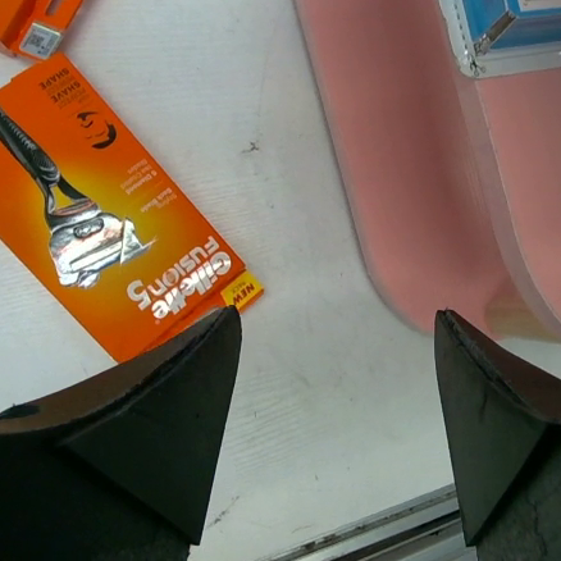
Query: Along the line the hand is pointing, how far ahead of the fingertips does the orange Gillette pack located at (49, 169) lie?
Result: It's 149 millimetres.
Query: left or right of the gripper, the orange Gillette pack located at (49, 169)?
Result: Left for the orange Gillette pack located at (49, 169).
